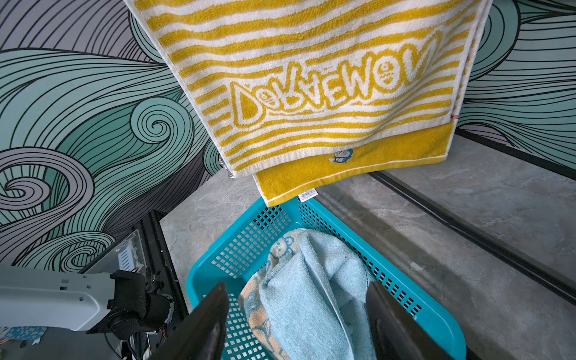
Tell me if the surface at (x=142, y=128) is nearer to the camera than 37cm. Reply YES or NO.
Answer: NO
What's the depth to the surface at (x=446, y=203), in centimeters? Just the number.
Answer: 41.0
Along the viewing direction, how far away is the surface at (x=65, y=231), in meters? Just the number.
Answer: 0.522
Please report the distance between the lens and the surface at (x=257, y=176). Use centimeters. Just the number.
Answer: 37.2
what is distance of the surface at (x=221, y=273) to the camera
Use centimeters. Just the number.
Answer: 40.5
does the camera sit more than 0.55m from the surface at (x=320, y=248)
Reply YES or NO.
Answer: NO
